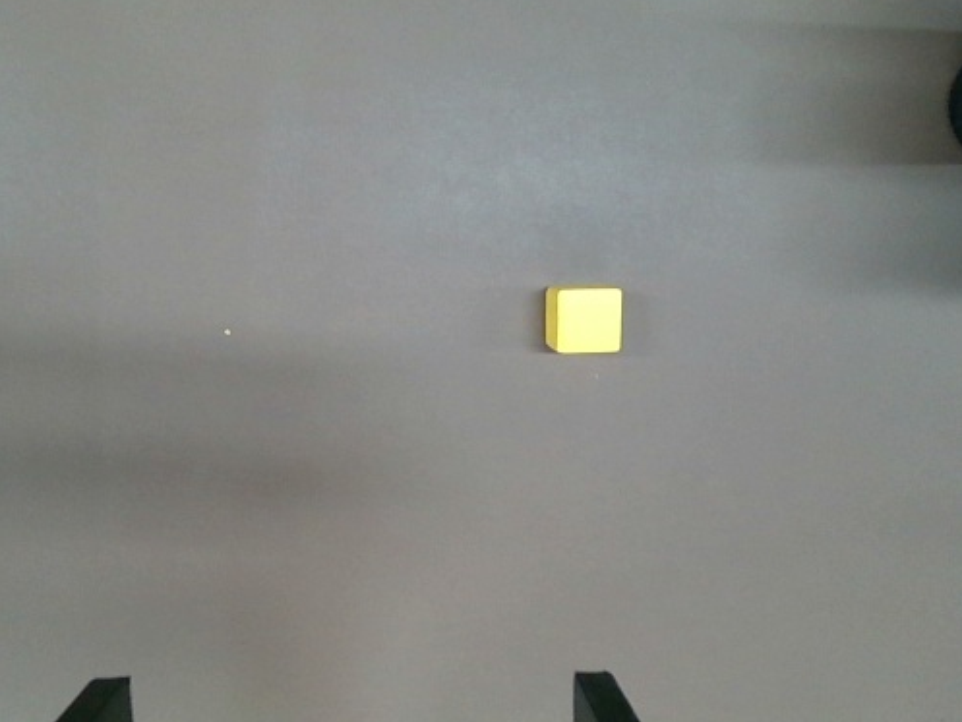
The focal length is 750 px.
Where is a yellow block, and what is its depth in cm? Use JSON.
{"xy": [581, 314], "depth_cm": 58.0}
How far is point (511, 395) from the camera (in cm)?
63.9
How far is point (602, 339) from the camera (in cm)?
58.3
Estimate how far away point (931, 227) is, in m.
0.607
